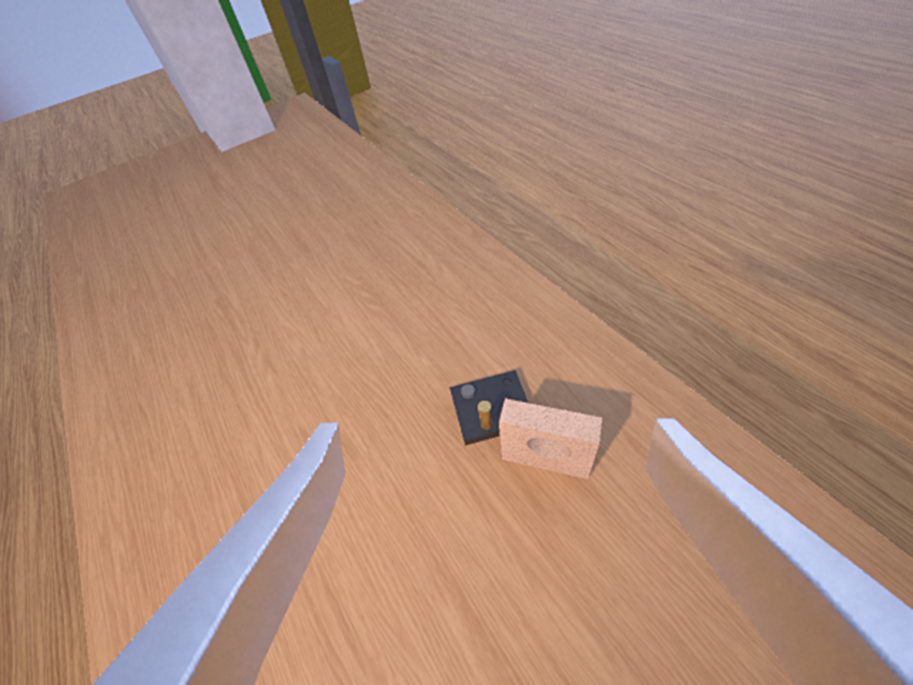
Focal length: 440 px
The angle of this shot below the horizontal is 51 deg.
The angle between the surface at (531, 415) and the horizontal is 0 deg.
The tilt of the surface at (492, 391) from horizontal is 0 deg.
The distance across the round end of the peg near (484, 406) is 1.5cm.
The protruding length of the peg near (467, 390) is 0.7cm.
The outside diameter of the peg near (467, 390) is 1.8cm.
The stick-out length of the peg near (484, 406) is 4.7cm.
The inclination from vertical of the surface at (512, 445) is 0 deg.
